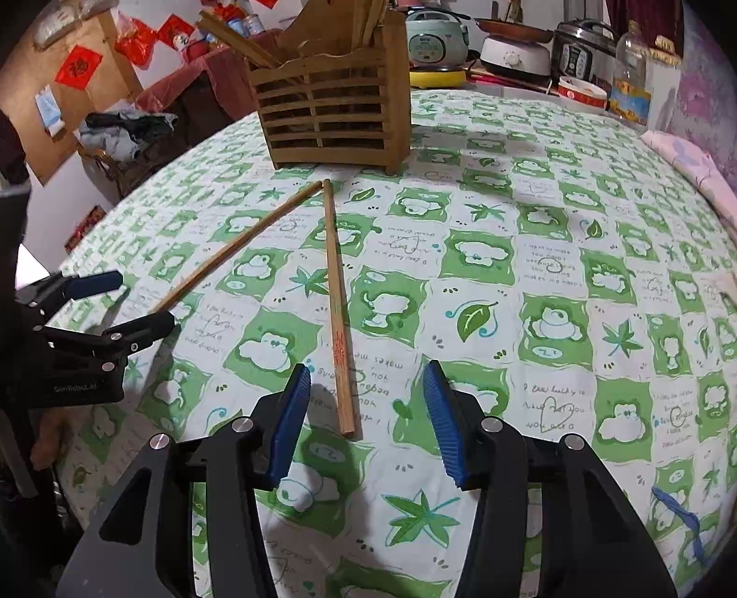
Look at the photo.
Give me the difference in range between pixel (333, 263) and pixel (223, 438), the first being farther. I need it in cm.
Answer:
10.8 cm
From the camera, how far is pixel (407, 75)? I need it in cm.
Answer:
21.1 cm
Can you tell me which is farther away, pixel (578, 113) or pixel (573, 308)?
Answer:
pixel (578, 113)
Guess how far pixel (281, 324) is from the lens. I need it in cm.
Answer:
15.3 cm
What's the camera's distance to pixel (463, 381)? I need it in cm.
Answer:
12.0 cm
